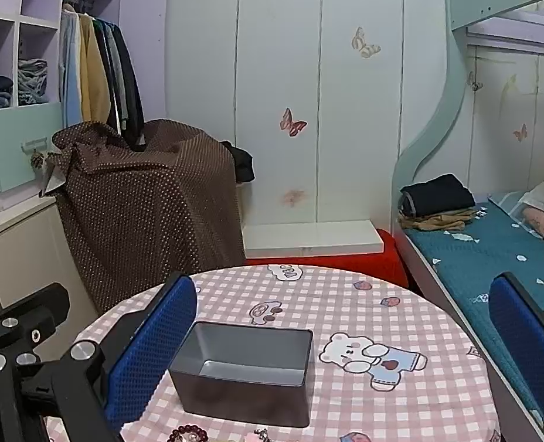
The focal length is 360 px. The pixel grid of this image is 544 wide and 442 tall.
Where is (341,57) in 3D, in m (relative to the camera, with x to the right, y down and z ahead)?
(0.306, -0.755, 1.536)

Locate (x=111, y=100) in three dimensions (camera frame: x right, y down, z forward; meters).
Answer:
(-0.683, -0.463, 1.333)

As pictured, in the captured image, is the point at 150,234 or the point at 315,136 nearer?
the point at 150,234

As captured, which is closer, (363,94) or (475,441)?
(475,441)

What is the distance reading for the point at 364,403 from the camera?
36.2 cm

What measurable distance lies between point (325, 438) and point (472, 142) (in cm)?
170.9

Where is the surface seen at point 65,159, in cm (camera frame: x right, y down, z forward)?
(-68.8, -17.1, 103.9)

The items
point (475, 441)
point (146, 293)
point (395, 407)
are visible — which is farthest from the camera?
point (146, 293)

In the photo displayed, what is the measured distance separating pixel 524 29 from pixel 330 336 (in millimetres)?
1834

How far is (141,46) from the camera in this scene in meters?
1.513

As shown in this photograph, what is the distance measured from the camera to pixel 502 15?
1013mm

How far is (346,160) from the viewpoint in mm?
1701

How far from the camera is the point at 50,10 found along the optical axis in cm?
99.9

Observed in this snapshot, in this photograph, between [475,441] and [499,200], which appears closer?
[475,441]

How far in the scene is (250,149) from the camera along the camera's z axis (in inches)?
67.72

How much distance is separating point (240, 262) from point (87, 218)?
63.1 centimetres

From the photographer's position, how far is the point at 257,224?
184.3cm

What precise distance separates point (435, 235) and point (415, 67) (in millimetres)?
805

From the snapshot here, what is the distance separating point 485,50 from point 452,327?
1.606 m

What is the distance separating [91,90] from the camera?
1.204 metres

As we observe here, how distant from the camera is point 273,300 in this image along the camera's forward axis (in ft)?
1.945

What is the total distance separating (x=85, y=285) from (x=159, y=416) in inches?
39.05

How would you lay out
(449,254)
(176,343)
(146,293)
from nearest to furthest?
(176,343) < (146,293) < (449,254)
